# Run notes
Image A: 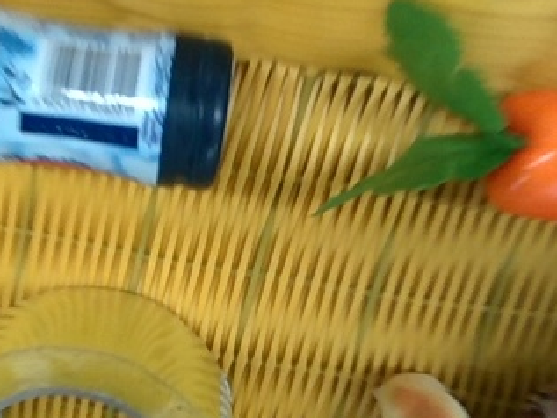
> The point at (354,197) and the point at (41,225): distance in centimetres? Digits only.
11.3
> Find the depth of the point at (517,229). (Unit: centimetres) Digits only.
25.7
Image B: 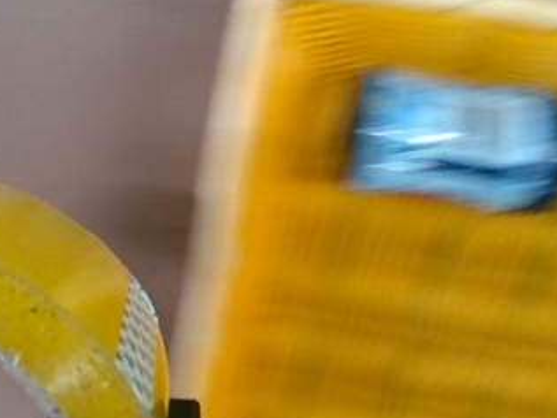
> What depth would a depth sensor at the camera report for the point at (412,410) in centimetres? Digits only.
33.3
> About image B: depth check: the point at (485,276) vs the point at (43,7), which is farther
point at (485,276)
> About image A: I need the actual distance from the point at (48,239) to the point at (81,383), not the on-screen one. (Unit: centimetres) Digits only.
6.2
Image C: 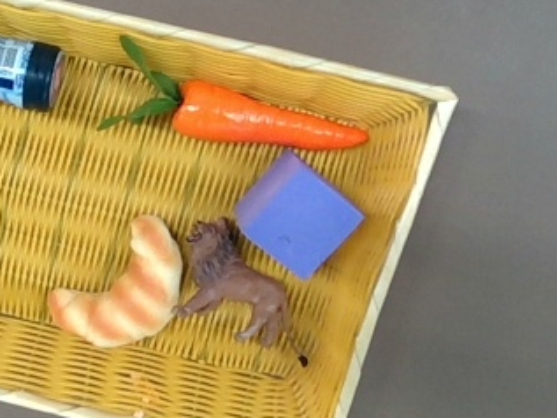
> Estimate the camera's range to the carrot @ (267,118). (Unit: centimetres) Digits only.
48.2
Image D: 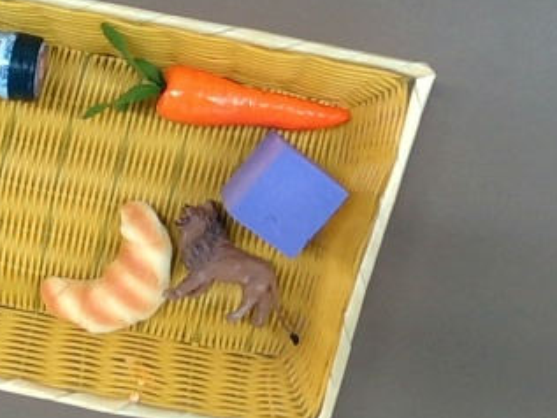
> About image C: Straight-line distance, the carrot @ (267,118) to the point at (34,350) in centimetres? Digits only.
25.3
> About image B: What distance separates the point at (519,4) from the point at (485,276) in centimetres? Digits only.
13.2
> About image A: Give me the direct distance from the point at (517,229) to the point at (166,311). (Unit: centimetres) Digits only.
13.0
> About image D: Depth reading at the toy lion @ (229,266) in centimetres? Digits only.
51.7
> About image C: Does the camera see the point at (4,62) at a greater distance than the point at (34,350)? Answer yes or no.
No.
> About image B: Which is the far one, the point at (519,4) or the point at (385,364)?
point at (385,364)
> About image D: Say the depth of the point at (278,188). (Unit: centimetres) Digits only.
47.9
